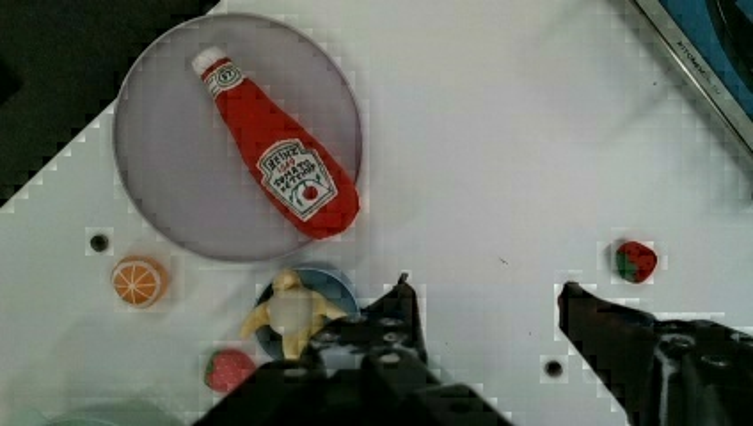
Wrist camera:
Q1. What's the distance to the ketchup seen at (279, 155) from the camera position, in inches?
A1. Estimated at 18.5in.

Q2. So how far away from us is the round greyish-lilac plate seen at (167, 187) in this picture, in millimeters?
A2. The round greyish-lilac plate seen at (167, 187) sits about 537mm away.

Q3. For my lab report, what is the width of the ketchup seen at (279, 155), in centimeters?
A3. The ketchup seen at (279, 155): about 5.6cm.

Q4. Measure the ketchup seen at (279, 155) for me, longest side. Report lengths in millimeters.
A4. About 196mm.

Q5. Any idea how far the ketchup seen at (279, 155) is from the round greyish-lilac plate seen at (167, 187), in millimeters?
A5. My estimate is 141mm.

